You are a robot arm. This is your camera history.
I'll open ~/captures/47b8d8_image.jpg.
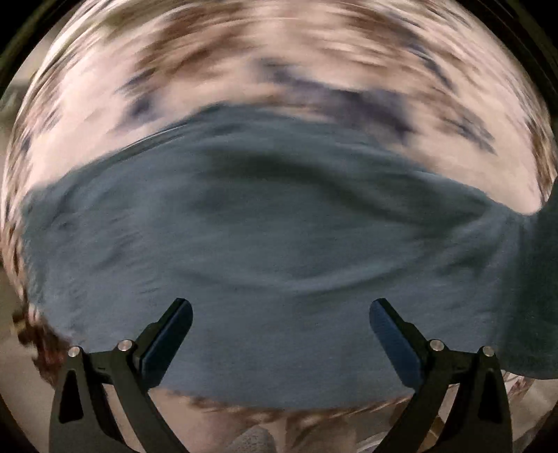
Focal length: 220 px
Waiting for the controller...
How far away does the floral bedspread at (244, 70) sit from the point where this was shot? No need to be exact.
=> About 262 millimeters.
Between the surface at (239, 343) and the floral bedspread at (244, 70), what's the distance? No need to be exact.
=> The distance is about 408 millimeters.
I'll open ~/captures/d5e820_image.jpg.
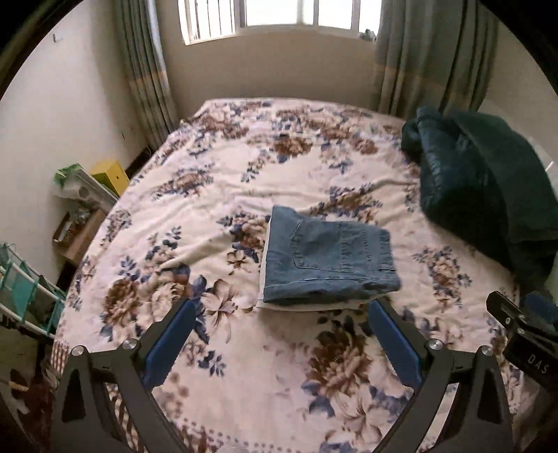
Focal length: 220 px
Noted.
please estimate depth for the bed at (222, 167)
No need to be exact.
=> The camera is 831 millimeters from the bed at (222, 167).
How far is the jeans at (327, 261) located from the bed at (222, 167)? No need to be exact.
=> Somewhere around 588 millimeters.
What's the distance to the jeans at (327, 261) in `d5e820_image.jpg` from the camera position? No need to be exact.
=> 501 millimeters, roughly.
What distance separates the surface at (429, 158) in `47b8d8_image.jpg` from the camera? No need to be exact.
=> Somewhere near 280 millimeters.
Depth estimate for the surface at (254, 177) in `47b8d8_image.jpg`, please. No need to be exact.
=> Depth: 259 millimeters.
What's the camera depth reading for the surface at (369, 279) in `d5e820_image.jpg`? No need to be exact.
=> Roughly 459 millimeters from the viewpoint.
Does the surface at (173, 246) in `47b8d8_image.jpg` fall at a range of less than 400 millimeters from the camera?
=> Yes.
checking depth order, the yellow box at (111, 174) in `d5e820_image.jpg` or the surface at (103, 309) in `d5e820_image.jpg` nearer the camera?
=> The surface at (103, 309) in `d5e820_image.jpg` is closer to the camera.
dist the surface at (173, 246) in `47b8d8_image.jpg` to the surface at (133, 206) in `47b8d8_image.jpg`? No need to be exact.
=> Best guess: 94 millimeters.
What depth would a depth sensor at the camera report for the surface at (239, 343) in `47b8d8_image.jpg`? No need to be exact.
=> It's roughly 272 millimeters from the lens.
